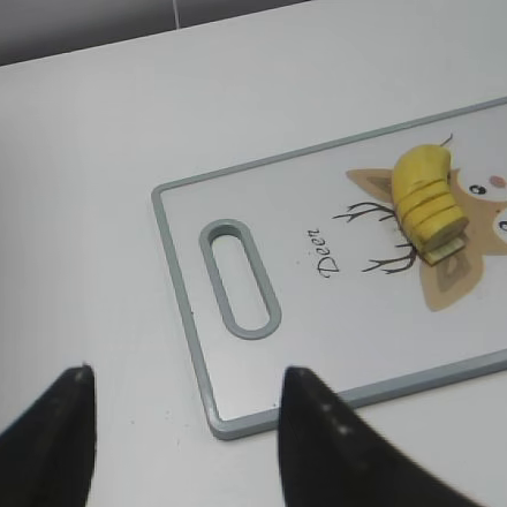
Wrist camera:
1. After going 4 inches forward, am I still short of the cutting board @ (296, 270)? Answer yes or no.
Yes
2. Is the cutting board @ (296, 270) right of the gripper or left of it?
I'd say right.
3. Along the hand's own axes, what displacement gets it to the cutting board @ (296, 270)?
It's 3.2 inches to the right, 3.0 inches down and 10.8 inches forward.
